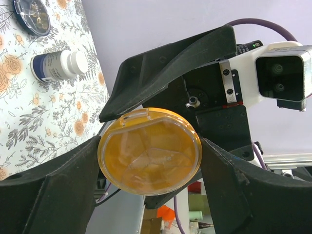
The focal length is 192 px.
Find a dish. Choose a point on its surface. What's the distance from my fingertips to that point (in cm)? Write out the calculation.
Where the fingertips would meet: at (150, 141), depth ~ 14.9 cm
Dish: at (149, 151), depth ~ 13.1 cm
Forward = object depth - fingertip depth = 13.1 - 14.9 = -1.8 cm
Right of the fingertips ~ -0.1 cm
Down from the fingertips ~ 0.4 cm
Total distance = sqrt(forward**2 + right**2 + down**2) = sqrt((-1.8)**2 + (-0.1)**2 + 0.4**2) = 1.8 cm
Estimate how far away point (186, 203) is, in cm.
263.2
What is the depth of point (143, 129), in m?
0.126
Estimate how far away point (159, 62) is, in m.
0.169
